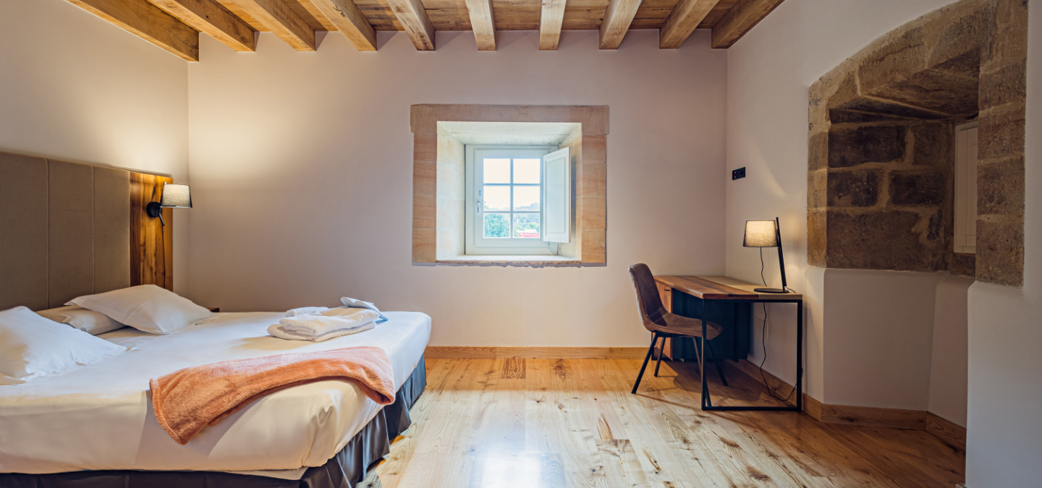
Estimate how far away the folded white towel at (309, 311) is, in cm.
297.9
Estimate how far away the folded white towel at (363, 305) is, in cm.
299.8
